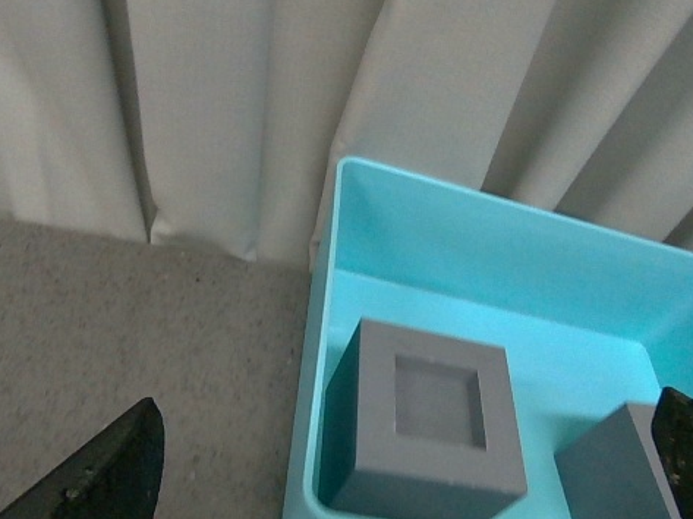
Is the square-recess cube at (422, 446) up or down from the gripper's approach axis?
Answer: down
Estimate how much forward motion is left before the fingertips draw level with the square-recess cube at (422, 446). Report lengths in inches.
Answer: 5.3
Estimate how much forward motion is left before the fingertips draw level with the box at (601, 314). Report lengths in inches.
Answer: 13.5
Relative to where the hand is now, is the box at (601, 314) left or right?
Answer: right
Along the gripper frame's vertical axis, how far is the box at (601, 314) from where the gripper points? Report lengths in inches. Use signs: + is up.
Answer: -7.2
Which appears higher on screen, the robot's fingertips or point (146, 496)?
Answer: the robot's fingertips
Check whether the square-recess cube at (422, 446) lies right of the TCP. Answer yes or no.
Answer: yes
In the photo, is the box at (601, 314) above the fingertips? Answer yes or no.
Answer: yes
